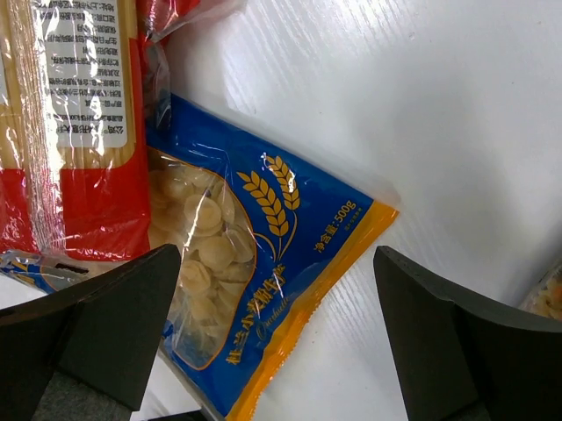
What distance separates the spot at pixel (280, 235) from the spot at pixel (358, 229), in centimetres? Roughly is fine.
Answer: The vector from the spot at pixel (280, 235) to the spot at pixel (358, 229) has a length of 4 centimetres.
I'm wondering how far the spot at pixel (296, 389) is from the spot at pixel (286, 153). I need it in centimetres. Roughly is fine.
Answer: The 3D distance between the spot at pixel (286, 153) and the spot at pixel (296, 389) comes to 20 centimetres.
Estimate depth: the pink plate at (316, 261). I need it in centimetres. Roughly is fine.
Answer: The camera can't see the pink plate from here.
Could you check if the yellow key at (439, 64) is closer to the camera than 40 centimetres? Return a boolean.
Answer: I don't see any yellow key in this image.
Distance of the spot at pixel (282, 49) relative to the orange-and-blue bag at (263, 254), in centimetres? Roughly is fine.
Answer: The segment joining the orange-and-blue bag at (263, 254) and the spot at pixel (282, 49) has a length of 11 centimetres.
